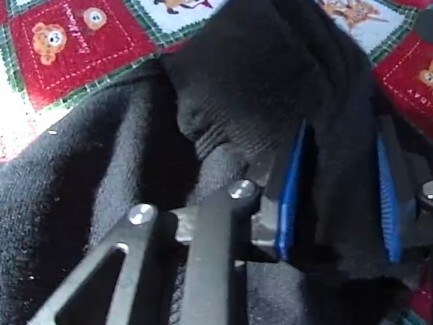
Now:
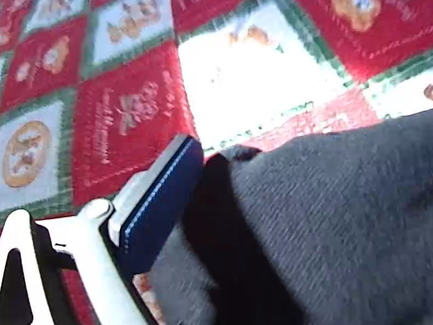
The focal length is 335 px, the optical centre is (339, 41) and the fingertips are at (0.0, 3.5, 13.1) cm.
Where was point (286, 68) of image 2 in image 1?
out of view
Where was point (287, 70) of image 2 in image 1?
out of view
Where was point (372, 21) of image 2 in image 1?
[55, 55]
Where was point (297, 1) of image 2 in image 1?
[12, 38]
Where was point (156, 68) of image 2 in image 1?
out of view
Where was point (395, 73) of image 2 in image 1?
[60, 103]
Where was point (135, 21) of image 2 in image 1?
out of view
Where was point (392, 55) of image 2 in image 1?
[62, 86]
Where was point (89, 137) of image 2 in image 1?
out of view
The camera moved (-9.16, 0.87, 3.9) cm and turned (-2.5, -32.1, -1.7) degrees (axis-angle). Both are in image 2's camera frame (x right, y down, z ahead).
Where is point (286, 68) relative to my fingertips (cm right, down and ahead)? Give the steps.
Match in image 1: out of view, so can't triangulate
Depth by eye ≈ 18.2 cm
Right of the camera = (x - centre x) · depth / focal length = (286 - 339) · 18.2 / 335 = -2.9 cm
Down from the camera = (y - centre y) · depth / focal length = (68 - 41) · 18.2 / 335 = 1.5 cm
From the fingertips = (right, down, depth) - fingertips = (-2.9, 1.5, 18.2) - (0.0, 3.5, 13.1) = (-2.9, -2.0, 5.1) cm
Would the fingertips close on that exact spot? no
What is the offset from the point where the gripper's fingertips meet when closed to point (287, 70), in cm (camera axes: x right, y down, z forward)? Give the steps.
Match in image 1: out of view, so can't triangulate
Depth by eye ≈ 18.1 cm
Right of the camera = (x - centre x) · depth / focal length = (287 - 339) · 18.1 / 335 = -2.8 cm
Down from the camera = (y - centre y) · depth / focal length = (70 - 41) · 18.1 / 335 = 1.6 cm
From the fingertips = (right, down, depth) - fingertips = (-2.8, 1.6, 18.1) - (0.0, 3.5, 13.1) = (-2.8, -1.9, 5.0) cm
Would the fingertips close on that exact spot? no
